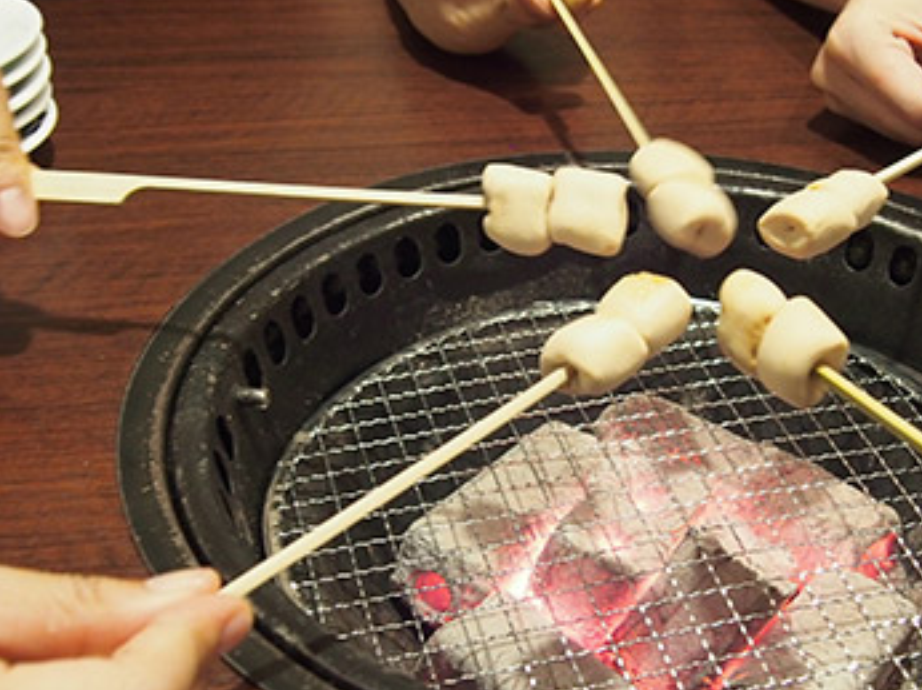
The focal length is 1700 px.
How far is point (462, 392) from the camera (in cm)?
67.5
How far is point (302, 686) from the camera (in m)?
0.48
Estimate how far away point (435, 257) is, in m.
0.69
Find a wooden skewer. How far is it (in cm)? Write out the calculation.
Position in the image: (209, 185)
Edges: (33, 185), (480, 201)
Span in the image = √((480 − 33)² + (201 − 185)²) = 447 px
True span ≈ 15.5 cm
Distance = focal length × true span / span in the image = 1700 × 15.5 / 447 = 58.9 cm
